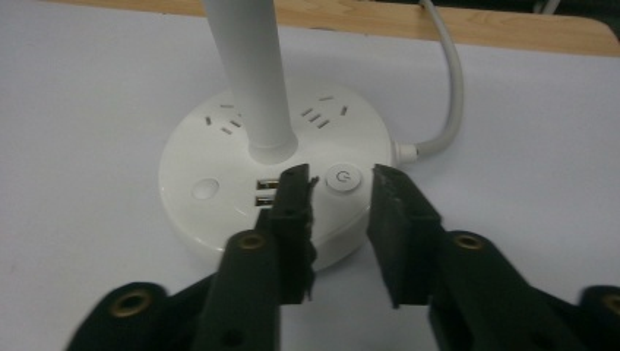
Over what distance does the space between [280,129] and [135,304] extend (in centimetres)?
9.4

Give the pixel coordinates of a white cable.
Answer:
(456,89)

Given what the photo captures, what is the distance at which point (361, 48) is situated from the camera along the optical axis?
255mm

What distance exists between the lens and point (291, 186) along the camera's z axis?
0.092 meters

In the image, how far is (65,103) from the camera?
23.9 cm

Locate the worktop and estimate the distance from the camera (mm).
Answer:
(88, 88), 248 mm

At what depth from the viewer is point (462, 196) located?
17.0 centimetres

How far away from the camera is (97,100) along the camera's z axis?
0.238 m

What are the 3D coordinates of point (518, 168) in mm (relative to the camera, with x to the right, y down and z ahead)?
(118, -4, 178)

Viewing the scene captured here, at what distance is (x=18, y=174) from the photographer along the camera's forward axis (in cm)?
19.9

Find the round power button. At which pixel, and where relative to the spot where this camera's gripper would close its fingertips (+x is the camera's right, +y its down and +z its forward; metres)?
(344,179), offset (0.007, -0.005, 0.030)

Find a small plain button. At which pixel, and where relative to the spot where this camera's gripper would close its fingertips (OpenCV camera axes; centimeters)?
(205, 190), offset (-5.7, 0.1, 3.3)

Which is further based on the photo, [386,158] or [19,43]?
[19,43]

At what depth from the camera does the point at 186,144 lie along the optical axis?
164 millimetres

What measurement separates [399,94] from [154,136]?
6.65 inches

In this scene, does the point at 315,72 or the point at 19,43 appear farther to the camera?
the point at 19,43

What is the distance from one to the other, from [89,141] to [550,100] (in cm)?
30.8

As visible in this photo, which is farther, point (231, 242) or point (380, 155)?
point (380, 155)

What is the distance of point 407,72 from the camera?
0.234 meters

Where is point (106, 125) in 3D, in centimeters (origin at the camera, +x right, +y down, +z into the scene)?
(-14.3, -3.5, 22.1)

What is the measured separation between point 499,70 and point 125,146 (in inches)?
10.47
